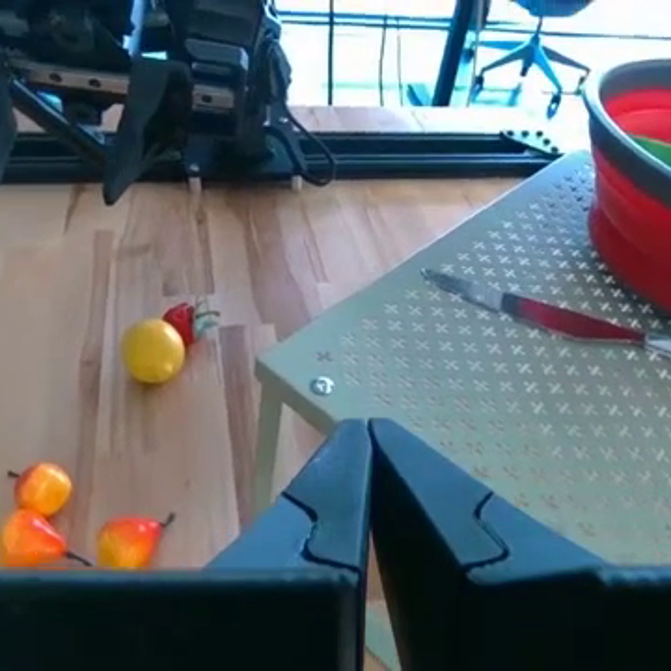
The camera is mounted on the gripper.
- Should a centred tool travel towards or away from the right side of the frame to grab the lemon at pixel (153,347)?
- away from
- If the image were rotated by two quarter turns, would the lemon at pixel (153,347) sit on the right or left?
- right
